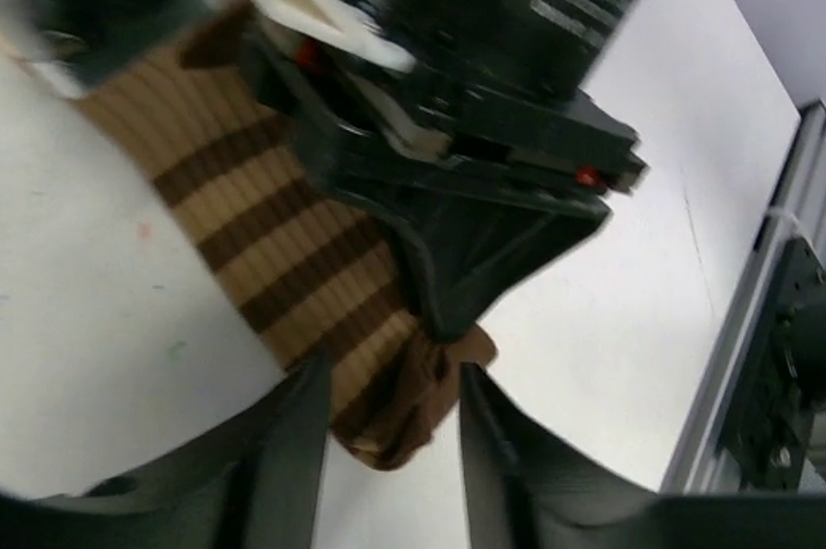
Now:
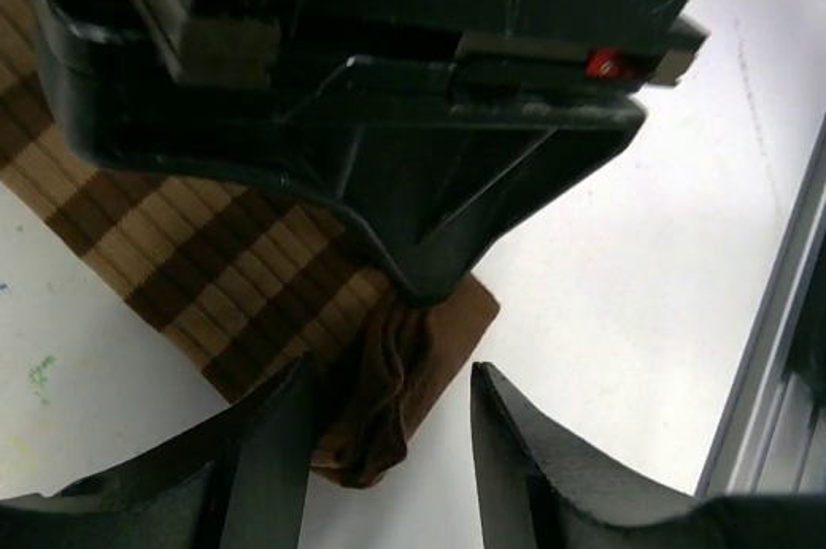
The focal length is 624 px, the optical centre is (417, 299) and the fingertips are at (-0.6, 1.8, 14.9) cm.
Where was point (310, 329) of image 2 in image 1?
[362, 347]
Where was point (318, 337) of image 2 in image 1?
[368, 354]
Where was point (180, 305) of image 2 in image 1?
[276, 316]
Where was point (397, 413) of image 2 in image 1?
[426, 410]
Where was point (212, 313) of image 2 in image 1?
[298, 325]
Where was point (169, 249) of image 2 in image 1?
[274, 276]
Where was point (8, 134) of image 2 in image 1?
[184, 184]
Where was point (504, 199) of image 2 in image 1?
[515, 262]
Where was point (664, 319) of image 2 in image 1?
[620, 386]
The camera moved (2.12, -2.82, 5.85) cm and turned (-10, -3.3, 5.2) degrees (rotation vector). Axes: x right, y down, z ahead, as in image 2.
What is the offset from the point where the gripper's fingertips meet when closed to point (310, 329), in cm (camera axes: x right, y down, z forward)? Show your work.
Same point in image 1: (362, 347)
Lens distortion: small
Without the rotation = (362, 347) rotated by (10, 3.3, -5.2) degrees = (398, 241)
Disparity in x = 398 - 310 = 88 px
Pixels from centre = 398 - 417 = -19 px
Depth = (focal length * move right - pixels from centre * move ahead) / disparity = (624 * 2.12 - (-19) * 5.85) / 88 = (1322.88 - (-111.15)) / 88 = 1434.03 / 88 = 16.3 cm
Right of the camera = (x - centre x) * depth / focal length = (310 - 417) * 16.3 / 624 = -2.8 cm
Down from the camera = (y - centre y) * depth / focal length = (329 - 299) * 16.3 / 624 = 0.8 cm
From the fingertips = (right, down, depth) - fingertips = (-2.8, 0.8, 16.3) - (-0.6, 1.8, 14.9) = (-2.2, -1.0, 1.4) cm
Is that point where the fingertips would close? no
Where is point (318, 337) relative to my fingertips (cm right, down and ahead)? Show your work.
Same point in image 1: (368, 354)
Lens distortion: small
Without the rotation = (368, 354) rotated by (10, 3.3, -5.2) degrees = (404, 248)
Disparity in y = 248 - 337 = -89 px
Pixels from centre = 248 - 299 = -51 px
Depth = (focal length * move down - pixels from centre * move ahead) / disparity = (624 * (-2.82) - (-51) * 5.85) / (-89) = (-1759.68 - (-298.35)) / (-89) = -1461.33 / (-89) = 16.4 cm
Right of the camera = (x - centre x) * depth / focal length = (318 - 417) * 16.4 / 624 = -2.6 cm
Down from the camera = (y - centre y) * depth / focal length = (337 - 299) * 16.4 / 624 = 1.0 cm
From the fingertips = (right, down, depth) - fingertips = (-2.6, 1.0, 16.4) - (-0.6, 1.8, 14.9) = (-2.0, -0.8, 1.5) cm
Is that point where the fingertips would close? maybe
